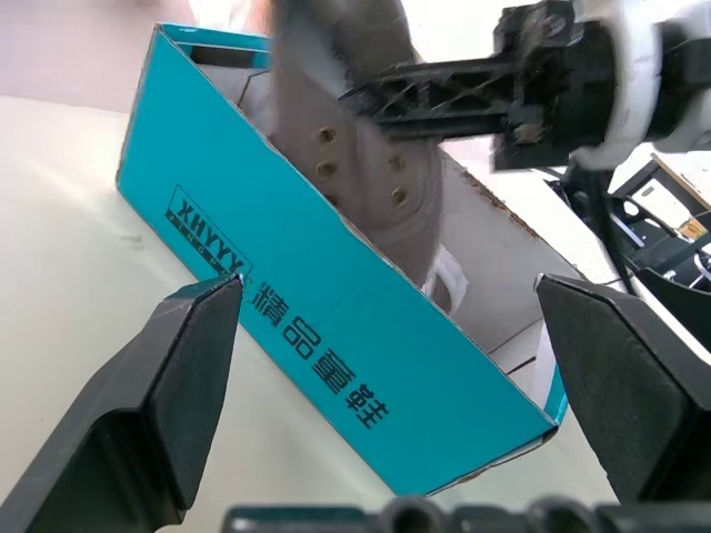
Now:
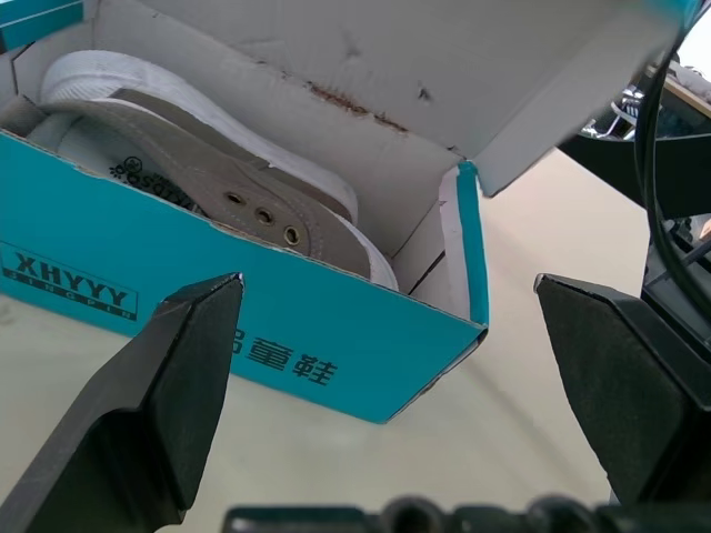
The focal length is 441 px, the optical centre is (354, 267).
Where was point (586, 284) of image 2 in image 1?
on the gripper
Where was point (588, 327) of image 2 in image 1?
on the gripper
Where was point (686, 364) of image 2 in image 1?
on the gripper
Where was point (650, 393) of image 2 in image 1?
on the gripper
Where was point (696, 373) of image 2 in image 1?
on the gripper
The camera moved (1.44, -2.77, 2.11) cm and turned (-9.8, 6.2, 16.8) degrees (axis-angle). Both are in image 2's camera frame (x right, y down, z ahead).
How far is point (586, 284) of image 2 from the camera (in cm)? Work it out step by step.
Same point in image 1: it moves with the camera, so can't triangulate
Depth by eye: about 8.9 cm
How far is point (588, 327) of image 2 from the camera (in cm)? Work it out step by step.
Same point in image 1: it moves with the camera, so can't triangulate
Depth by eye: about 8.3 cm
